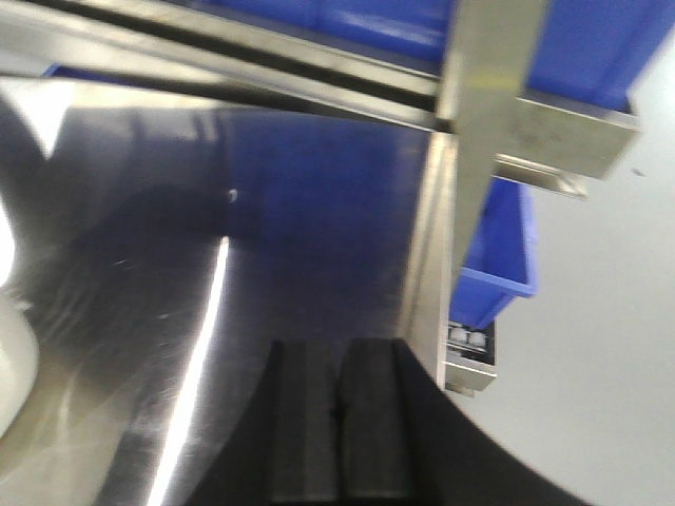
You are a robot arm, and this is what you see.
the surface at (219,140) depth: 45.6 centimetres
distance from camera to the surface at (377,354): 10.6 centimetres
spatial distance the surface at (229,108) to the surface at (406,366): 43.3 centimetres
